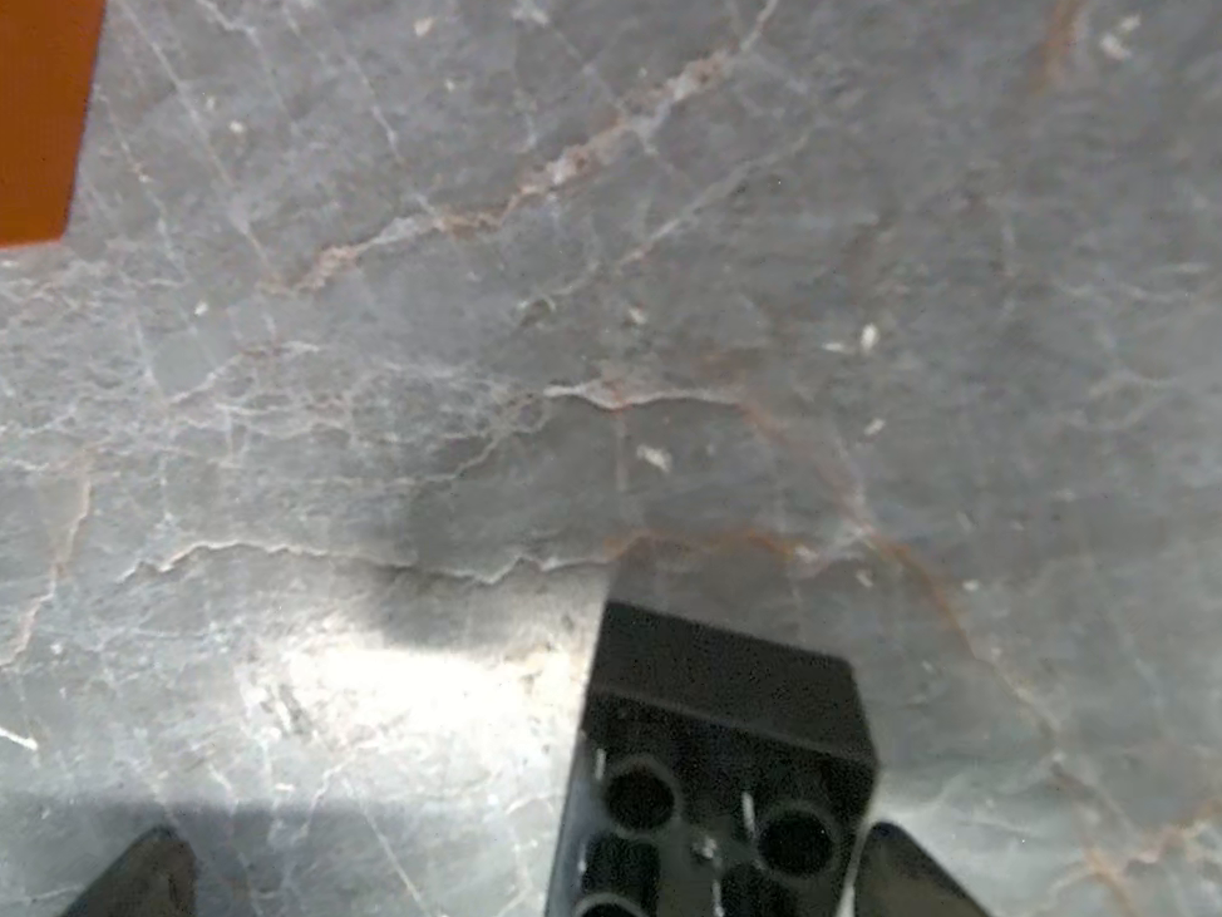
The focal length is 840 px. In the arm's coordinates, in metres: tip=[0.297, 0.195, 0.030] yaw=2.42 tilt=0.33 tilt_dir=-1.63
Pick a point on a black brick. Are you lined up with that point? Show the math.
Black brick: at (713, 810)
Going straight down, the gripper lands at: (563, 744)
Error right in the picture ≈ 0.020 m
Error up in the picture ≈ 0.008 m (as if seen from straight overhead; perspective puts the point's pixel below the landing spot)
Picture right, in the arm's axes = (cos(yaw), sin(yaw)) = (cos(2.42), sin(2.42)) = (-0.751, 0.661)
Picture up, in the arm's axes = (-sin(yaw), cos(yaw)) = (-0.661, -0.751)
Move = error right · picture right + error up · picture up = 0.020 · (-0.751, 0.661) + 0.008 · (-0.661, -0.751) = (-0.020, 0.007) m
Goal = tip + move = (0.297, 0.195) + (-0.020, 0.007) = (0.277, 0.202) m
Distance to move = √((-0.020)² + 0.007²) = 0.021 m
Lined up (within 0.02 m)? 0.021 ≥ 0.02, so no
